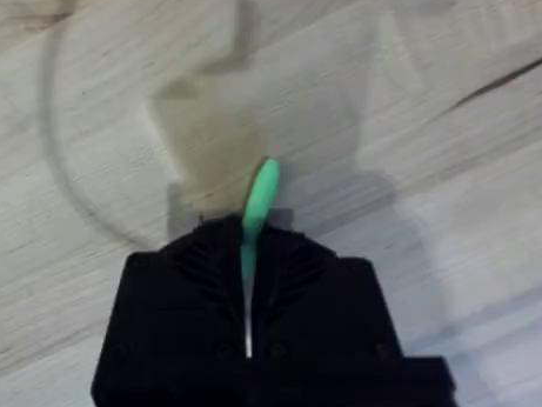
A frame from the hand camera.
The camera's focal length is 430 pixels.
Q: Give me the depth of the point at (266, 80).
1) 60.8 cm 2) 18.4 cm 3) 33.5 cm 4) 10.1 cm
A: 2)
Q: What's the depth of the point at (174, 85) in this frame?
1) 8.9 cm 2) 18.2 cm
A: 2)
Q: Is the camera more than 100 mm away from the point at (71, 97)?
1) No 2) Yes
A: 2)
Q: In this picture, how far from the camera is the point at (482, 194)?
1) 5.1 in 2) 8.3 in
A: 2)
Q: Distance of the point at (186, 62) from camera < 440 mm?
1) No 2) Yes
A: 2)
